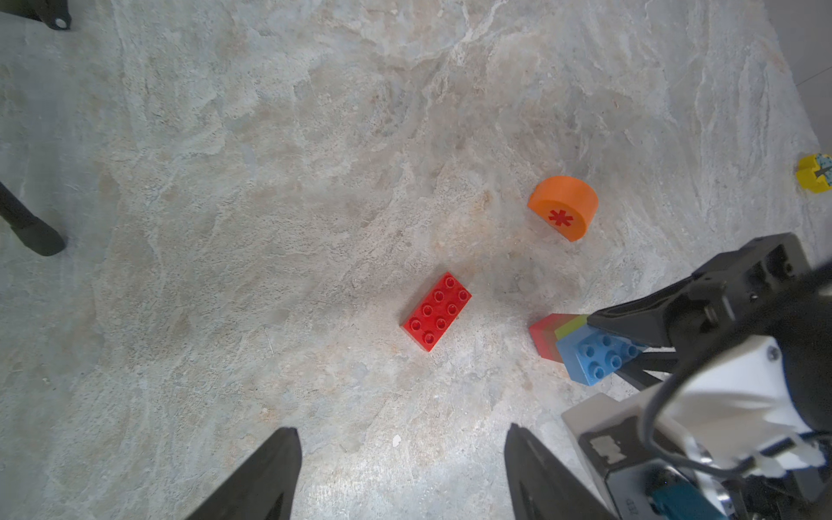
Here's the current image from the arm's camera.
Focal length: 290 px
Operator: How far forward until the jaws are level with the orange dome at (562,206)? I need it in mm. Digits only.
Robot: 218
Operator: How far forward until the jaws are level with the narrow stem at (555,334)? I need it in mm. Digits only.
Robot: 132
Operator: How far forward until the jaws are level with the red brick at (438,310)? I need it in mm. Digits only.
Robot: 150
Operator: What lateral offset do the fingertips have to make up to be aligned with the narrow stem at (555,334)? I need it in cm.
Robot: right 12.6
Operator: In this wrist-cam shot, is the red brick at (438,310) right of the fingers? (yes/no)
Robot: yes
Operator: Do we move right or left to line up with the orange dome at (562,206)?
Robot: right
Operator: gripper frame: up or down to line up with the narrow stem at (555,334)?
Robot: down
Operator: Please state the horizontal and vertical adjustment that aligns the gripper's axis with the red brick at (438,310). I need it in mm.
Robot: right 29; down 54
